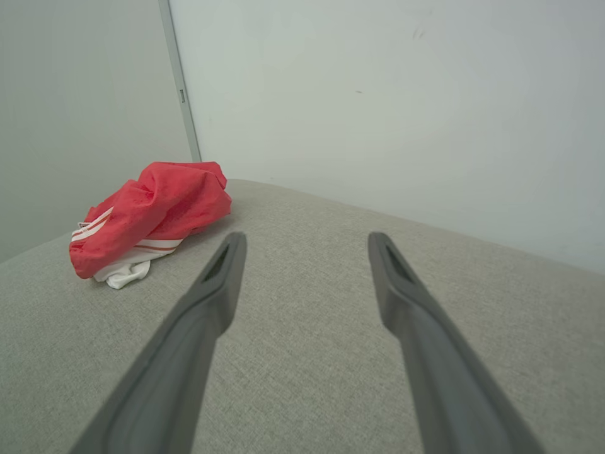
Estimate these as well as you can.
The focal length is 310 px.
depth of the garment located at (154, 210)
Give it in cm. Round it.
34cm
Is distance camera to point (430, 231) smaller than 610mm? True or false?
True
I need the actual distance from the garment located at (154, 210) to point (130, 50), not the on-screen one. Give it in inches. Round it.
27in
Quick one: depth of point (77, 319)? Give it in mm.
296mm
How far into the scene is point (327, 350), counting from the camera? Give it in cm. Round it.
24cm
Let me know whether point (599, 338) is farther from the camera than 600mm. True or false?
False
